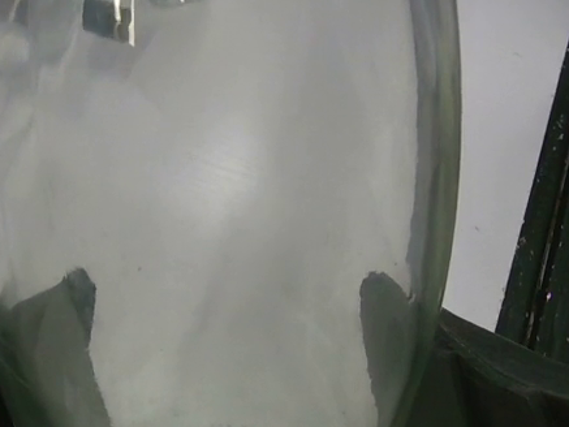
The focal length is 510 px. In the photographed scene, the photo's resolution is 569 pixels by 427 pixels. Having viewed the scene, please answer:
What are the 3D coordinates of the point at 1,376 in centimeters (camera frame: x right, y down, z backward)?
(-5.6, 3.2, -9.6)

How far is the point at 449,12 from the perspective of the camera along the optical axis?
1.633ft

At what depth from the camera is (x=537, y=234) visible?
1.473 feet

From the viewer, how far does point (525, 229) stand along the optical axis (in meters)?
0.45

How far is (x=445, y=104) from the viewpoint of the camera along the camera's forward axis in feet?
1.53

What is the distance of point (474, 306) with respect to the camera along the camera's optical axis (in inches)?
16.57

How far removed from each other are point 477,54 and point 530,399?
18.91 inches

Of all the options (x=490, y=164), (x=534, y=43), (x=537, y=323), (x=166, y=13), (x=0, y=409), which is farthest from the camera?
(x=534, y=43)

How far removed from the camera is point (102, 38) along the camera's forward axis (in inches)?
13.80

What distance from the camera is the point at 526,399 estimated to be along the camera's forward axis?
0.07 m

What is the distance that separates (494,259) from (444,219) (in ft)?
0.17

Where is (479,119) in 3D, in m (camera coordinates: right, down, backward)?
(0.174, -0.084, -0.471)

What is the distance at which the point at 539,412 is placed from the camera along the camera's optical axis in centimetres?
6.4

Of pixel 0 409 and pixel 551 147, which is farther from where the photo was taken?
pixel 551 147

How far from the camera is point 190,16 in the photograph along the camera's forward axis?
1.145ft

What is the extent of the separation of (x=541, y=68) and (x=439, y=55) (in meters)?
0.10

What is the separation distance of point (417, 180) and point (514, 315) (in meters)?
0.14

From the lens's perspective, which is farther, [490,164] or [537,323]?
[490,164]

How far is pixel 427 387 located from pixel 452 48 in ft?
1.48

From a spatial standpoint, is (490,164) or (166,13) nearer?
(166,13)

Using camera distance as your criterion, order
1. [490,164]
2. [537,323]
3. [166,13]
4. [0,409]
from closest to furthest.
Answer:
[0,409] → [166,13] → [537,323] → [490,164]

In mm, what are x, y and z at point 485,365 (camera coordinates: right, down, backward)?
(32, 25, -84)

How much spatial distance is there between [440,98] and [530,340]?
218mm
